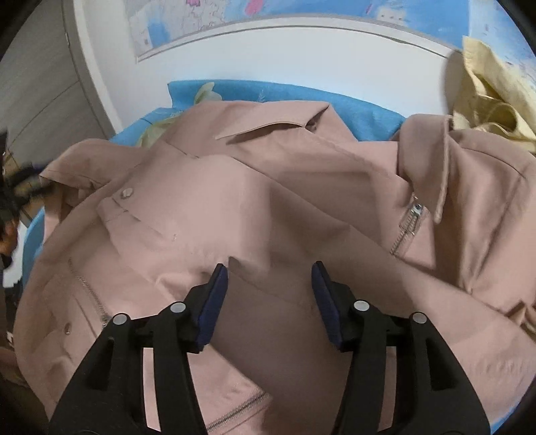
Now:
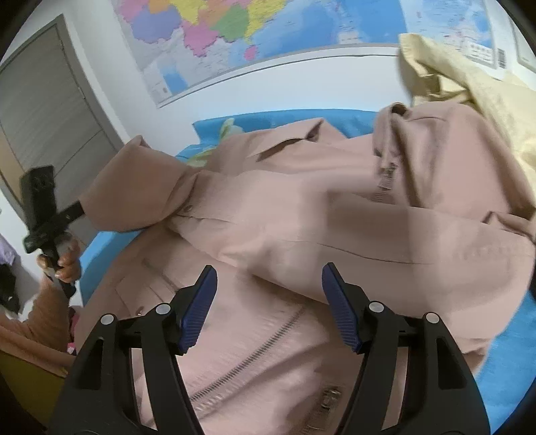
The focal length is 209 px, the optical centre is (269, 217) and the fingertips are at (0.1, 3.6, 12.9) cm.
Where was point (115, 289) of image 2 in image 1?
[42, 294]
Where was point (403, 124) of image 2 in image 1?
[459, 151]
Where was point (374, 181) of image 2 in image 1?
[394, 216]
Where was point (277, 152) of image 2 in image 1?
[261, 136]
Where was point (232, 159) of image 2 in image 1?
[196, 133]
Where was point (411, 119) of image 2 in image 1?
[465, 147]
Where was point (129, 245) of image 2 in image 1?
[53, 236]
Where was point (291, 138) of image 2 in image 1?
[285, 122]
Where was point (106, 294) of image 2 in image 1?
[34, 299]
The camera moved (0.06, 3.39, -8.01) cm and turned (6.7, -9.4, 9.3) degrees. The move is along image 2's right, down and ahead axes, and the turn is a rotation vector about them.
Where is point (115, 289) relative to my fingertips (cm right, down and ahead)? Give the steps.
Same point in image 1: (42, 294)
Lens distortion: too large to triangulate
Depth ~ 21.0 cm
Right of the camera ~ -20.5 cm
Down from the camera ~ 9.6 cm
Offset = (right, down, depth) - fingertips = (-20.5, 9.6, 21.0) - (0.1, 3.6, 12.9) = (-20.6, 6.0, 8.1) cm
Would the fingertips close on that exact spot? no
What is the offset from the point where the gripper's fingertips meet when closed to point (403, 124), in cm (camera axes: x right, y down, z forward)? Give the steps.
Same point in image 1: (459, 151)
Lens distortion: too large to triangulate
Depth ~ 15.3 cm
Right of the camera ~ 12.7 cm
Down from the camera ~ -8.8 cm
Offset = (right, down, depth) - fingertips = (12.7, -8.8, 15.3) - (0.1, 3.6, 12.9) = (12.6, -12.4, 2.4) cm
Would the fingertips close on that exact spot? no
